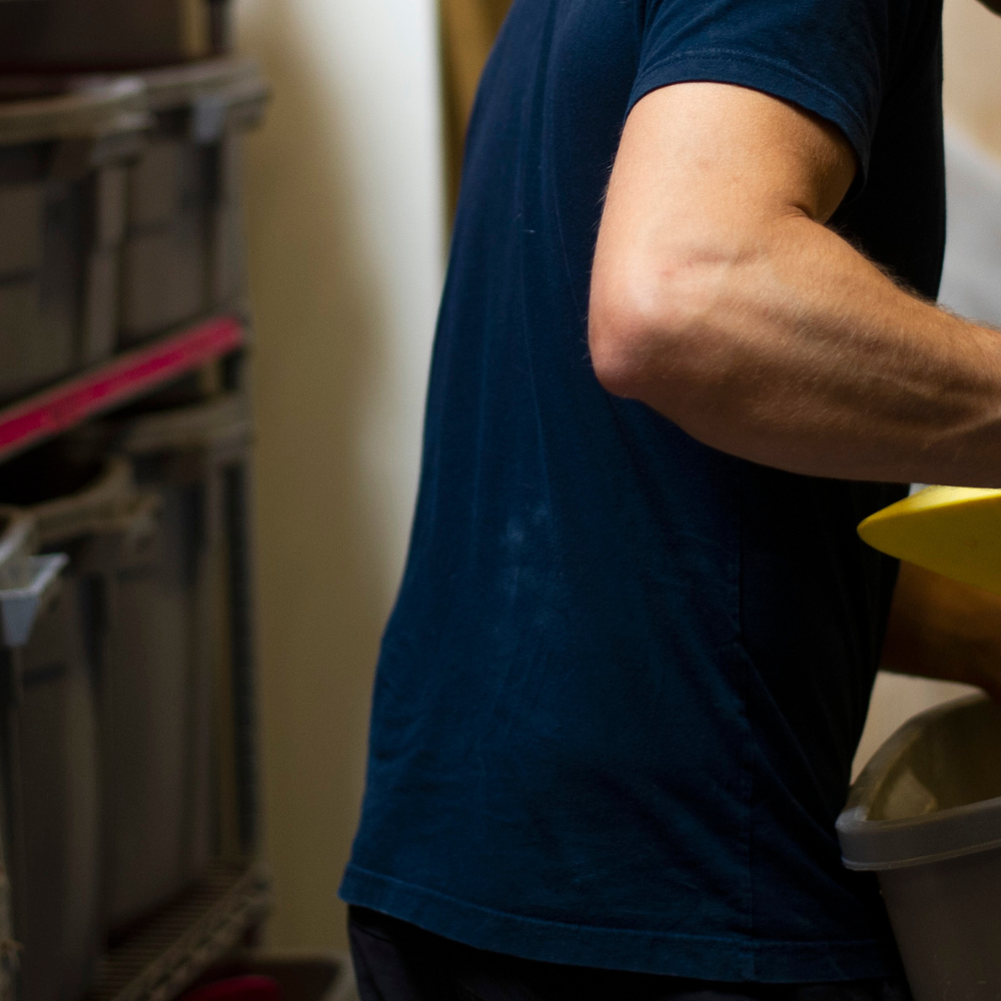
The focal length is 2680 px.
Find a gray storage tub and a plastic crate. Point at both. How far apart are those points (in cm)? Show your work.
Gray storage tub: pixel (175, 661), depth ≈ 214.4 cm
Plastic crate: pixel (187, 197), depth ≈ 214.9 cm
Offset in the image plane ≈ 37.1 cm
Depth offset = 214.9 - 214.4 = 0.5 cm
Distance = sqrt(offset in the image plane^2 + depth offset^2) = sqrt(37.1^2 + 0.5^2) = 37.1 cm
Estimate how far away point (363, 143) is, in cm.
226.4
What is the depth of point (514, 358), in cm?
135.1
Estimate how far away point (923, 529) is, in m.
1.265
